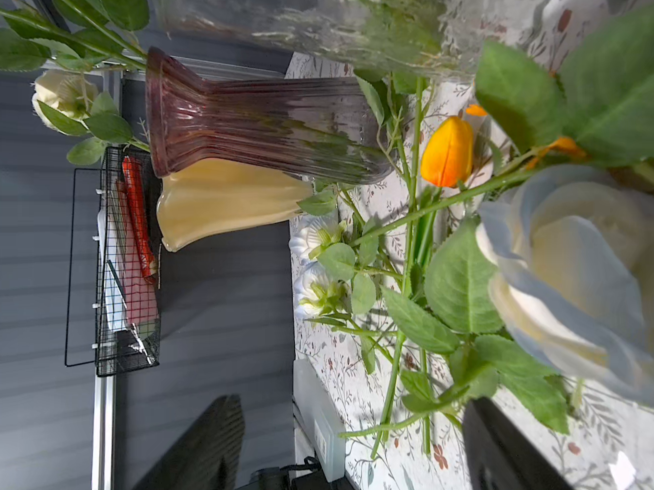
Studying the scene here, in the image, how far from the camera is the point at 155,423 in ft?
2.455

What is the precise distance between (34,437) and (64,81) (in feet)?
1.958

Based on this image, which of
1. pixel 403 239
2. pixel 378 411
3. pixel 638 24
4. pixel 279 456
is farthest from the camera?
pixel 279 456

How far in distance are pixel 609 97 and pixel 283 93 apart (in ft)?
0.829

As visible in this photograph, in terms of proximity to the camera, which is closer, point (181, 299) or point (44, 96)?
point (44, 96)

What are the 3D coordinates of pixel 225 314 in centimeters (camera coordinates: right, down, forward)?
(-22.3, 14.2, 79.1)

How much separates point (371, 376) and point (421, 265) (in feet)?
0.626

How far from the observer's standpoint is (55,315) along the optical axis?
70.2 centimetres

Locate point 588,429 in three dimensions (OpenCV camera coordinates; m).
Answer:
(0.135, 0.088, 0.167)

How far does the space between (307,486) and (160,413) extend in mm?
390

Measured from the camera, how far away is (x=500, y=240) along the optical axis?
4.52 inches

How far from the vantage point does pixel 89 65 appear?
0.266 m

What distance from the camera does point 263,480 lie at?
507 millimetres

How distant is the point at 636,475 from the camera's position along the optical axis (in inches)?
5.82

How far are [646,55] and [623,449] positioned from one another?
0.162m

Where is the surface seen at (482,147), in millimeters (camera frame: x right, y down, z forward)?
(110, -64, 224)

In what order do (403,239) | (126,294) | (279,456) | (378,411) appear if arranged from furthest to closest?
1. (279,456)
2. (126,294)
3. (378,411)
4. (403,239)

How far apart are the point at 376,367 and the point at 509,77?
0.343 metres

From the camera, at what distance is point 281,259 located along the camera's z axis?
0.831 meters

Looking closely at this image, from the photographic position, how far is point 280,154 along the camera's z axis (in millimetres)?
304

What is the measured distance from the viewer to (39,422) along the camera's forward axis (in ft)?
2.263

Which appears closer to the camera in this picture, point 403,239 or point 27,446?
point 403,239

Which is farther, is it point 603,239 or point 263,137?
point 263,137
